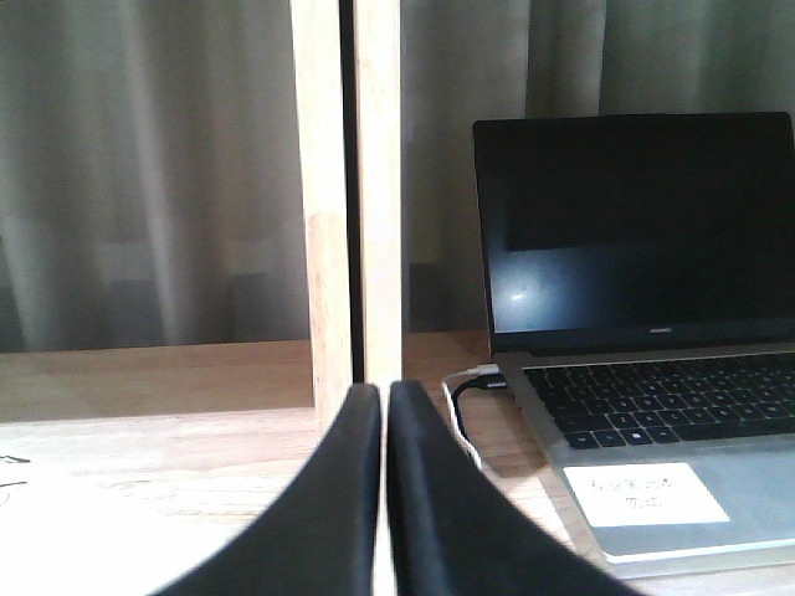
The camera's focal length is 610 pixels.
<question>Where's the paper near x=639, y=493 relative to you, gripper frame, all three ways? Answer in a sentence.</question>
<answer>The fingertips need to go 159 mm right, 190 mm down and 189 mm forward.</answer>
